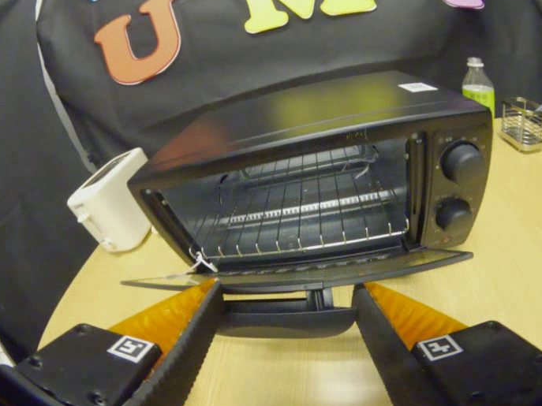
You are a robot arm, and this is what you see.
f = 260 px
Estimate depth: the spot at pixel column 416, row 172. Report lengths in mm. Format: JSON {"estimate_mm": 175}
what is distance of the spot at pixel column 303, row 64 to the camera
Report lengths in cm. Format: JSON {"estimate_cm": 52}
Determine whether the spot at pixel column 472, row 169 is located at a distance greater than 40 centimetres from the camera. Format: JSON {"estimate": false}
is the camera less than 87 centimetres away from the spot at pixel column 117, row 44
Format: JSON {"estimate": true}
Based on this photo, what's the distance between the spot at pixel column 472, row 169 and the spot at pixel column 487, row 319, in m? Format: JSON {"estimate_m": 0.17}
